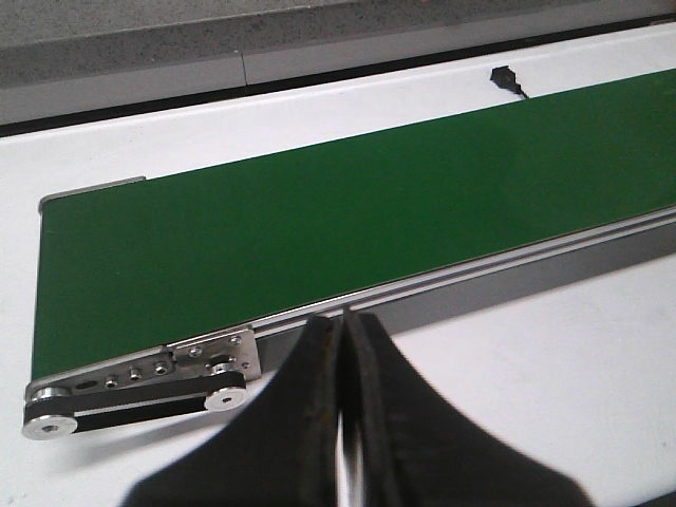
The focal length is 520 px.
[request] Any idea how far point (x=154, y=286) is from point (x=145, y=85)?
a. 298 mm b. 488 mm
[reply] a.
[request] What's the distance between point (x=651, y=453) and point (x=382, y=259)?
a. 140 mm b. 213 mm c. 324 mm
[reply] b.
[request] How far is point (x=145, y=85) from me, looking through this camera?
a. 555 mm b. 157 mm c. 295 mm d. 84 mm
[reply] a.
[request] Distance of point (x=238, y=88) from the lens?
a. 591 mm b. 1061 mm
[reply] a.
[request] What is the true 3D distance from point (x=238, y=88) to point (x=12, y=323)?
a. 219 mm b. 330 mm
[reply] b.
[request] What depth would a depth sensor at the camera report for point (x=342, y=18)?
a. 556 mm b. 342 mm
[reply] a.
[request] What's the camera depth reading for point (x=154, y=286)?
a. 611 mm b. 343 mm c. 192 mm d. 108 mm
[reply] b.
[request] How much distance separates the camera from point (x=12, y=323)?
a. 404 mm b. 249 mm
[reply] a.
